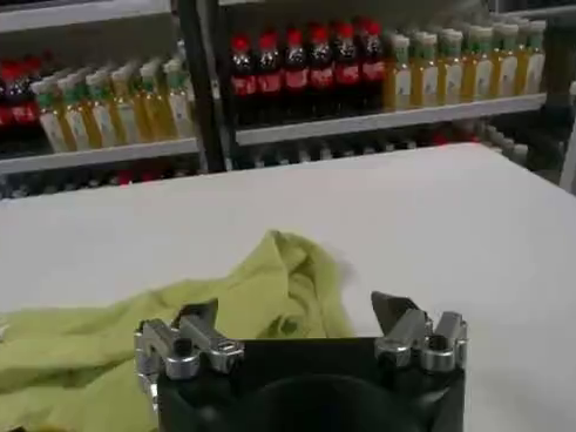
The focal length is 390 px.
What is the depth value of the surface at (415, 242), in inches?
16.0 in

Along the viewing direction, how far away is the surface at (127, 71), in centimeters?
109.1 cm

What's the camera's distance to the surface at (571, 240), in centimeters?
38.2 cm

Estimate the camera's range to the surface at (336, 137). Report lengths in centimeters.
132.7 cm

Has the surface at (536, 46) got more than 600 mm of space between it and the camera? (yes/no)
Yes

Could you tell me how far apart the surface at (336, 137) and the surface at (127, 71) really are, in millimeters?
672 mm

